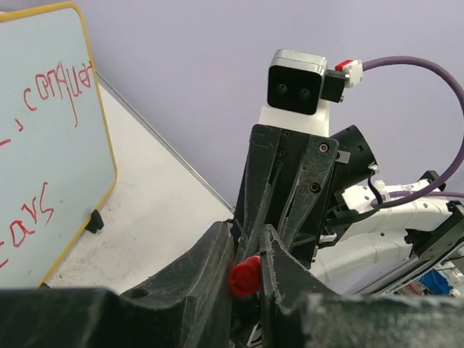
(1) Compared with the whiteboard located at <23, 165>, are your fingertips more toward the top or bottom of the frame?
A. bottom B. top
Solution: A
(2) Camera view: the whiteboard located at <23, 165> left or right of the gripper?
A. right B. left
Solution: B
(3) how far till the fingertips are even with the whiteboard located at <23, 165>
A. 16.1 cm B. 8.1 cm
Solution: A
